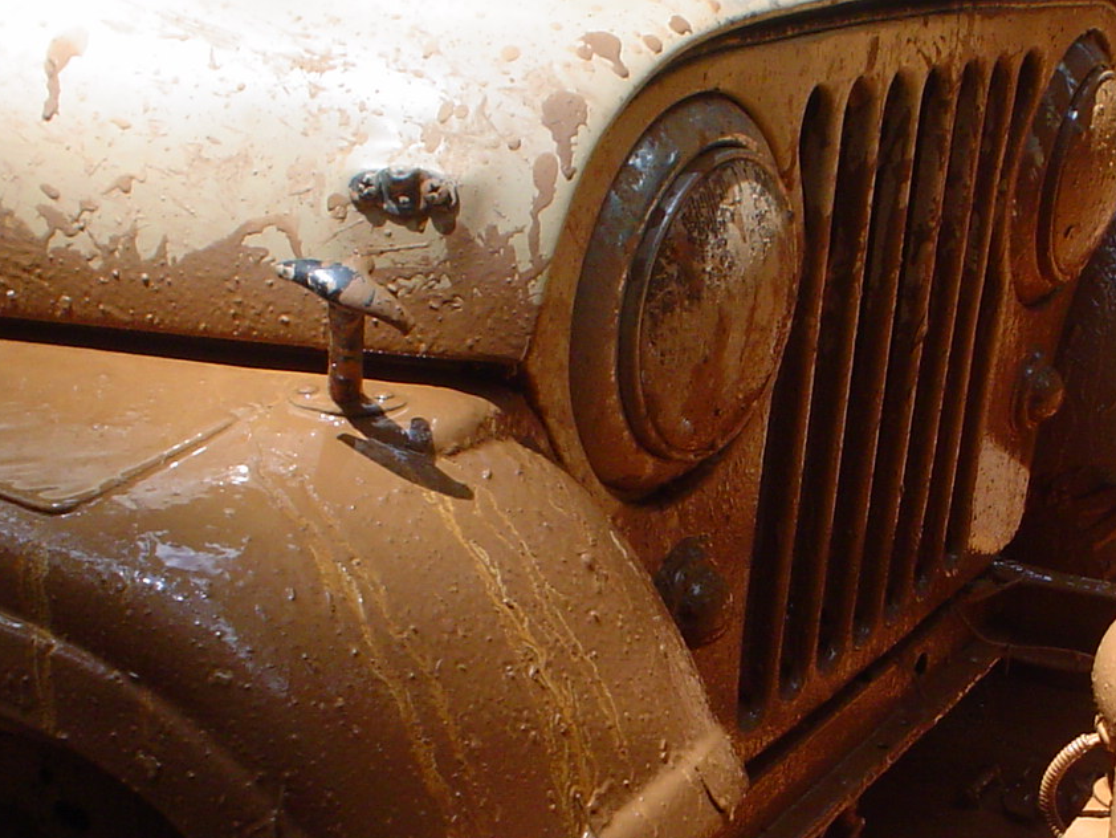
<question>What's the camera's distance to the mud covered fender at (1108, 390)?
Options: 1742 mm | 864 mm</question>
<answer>1742 mm</answer>
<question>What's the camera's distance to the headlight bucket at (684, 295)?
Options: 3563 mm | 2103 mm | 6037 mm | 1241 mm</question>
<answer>1241 mm</answer>
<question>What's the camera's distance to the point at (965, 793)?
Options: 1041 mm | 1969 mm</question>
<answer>1969 mm</answer>
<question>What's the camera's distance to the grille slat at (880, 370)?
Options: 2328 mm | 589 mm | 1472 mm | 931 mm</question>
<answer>1472 mm</answer>
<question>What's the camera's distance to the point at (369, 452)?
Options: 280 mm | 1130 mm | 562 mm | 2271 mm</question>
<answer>1130 mm</answer>
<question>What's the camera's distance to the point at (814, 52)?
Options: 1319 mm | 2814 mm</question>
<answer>1319 mm</answer>
